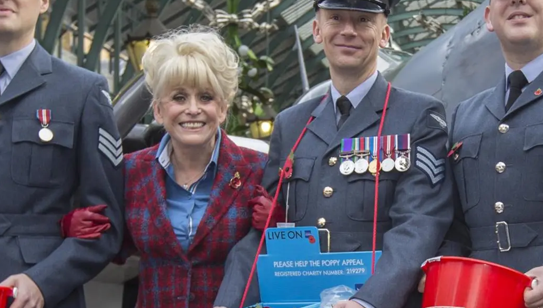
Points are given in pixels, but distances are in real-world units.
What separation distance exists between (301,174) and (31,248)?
0.98 meters

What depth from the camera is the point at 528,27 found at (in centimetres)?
336

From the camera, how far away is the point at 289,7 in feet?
87.8

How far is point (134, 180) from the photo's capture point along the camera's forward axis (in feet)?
12.7

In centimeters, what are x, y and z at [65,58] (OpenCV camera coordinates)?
(-458, -213, 2249)

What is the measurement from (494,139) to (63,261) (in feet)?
5.00

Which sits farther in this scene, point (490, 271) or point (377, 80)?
point (377, 80)

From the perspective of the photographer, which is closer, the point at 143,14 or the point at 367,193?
the point at 367,193

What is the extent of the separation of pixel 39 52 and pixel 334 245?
4.30 ft

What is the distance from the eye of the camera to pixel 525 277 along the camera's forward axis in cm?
301

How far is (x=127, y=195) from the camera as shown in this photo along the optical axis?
12.7 ft

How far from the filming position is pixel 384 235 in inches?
133

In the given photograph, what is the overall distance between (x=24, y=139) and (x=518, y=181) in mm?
1701

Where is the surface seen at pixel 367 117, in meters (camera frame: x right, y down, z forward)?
(0.34, -0.13, 3.63)

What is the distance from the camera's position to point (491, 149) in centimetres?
342

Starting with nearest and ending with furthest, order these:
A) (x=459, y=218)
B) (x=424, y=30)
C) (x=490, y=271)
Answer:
(x=490, y=271) → (x=459, y=218) → (x=424, y=30)

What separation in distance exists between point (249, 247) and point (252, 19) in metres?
12.9

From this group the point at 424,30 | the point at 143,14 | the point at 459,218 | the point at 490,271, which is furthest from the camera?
the point at 424,30

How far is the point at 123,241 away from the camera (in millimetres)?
3912

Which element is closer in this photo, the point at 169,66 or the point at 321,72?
the point at 169,66

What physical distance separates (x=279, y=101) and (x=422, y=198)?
31.0 meters

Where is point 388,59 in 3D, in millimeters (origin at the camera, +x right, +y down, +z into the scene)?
(1198, -975, 10434)

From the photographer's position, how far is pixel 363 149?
3.56m
